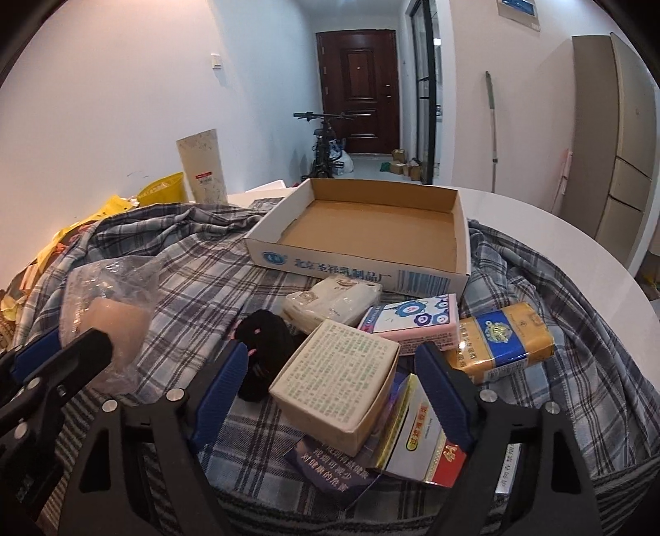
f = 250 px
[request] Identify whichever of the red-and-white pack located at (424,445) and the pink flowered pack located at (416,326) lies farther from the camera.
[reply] pink flowered pack
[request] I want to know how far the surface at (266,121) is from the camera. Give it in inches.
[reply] 63.0
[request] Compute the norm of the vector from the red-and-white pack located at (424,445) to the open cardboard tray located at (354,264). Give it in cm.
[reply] 16.9
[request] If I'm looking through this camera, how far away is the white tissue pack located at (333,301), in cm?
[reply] 19.6
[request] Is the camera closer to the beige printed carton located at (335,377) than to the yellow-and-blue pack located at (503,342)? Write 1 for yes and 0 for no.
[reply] 1
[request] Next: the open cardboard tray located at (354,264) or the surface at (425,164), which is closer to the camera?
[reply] open cardboard tray located at (354,264)
